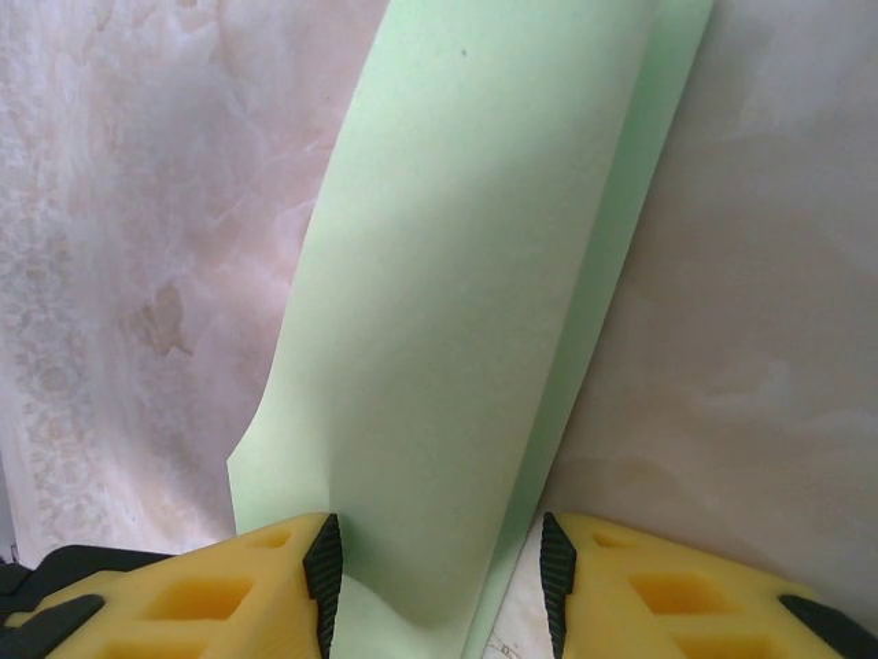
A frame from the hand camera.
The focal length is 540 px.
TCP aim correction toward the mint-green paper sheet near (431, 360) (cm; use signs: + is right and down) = (+0, -2)
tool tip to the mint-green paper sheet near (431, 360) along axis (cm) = 2
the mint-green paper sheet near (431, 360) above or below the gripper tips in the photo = above
